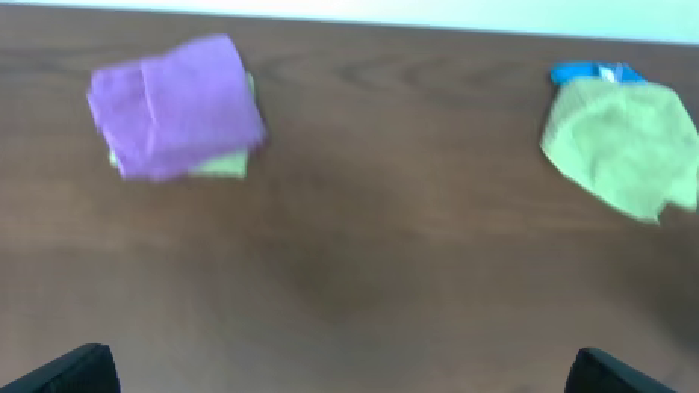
1. Between point (254, 389) and point (270, 29), what's the distance?
[A] 0.999 metres
[B] 0.483 metres
[B] 0.483 metres
2. What's the as-the-crow-flies distance from point (194, 203) to point (288, 21)?
[A] 0.320 metres
[B] 2.671 metres
[C] 0.650 metres
[D] 1.317 metres
[A] 0.320 metres
3. Determine the additional camera distance of point (270, 29) over point (155, 262).
[A] 0.086 metres
[B] 0.185 metres
[B] 0.185 metres
4. Find the distance between point (155, 262) and point (445, 389).
[A] 0.218 metres
[B] 0.335 metres
[B] 0.335 metres
5. What's the z-distance of point (445, 389) from the camera?
[A] 0.517 metres
[B] 0.244 metres
[A] 0.517 metres
6. In this photo, does point (194, 203) lie less than 0.24 metres from the point the shot was taken from?
[A] No
[B] Yes
[A] No
